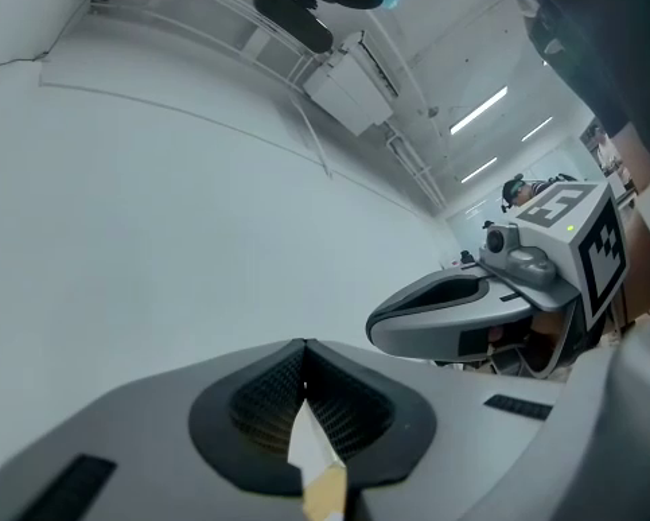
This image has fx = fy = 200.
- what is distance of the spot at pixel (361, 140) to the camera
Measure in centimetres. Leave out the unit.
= 280.0
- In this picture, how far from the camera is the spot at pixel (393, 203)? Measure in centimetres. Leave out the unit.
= 240.0
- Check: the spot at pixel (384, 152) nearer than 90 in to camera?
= No
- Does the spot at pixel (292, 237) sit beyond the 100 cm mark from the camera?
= No
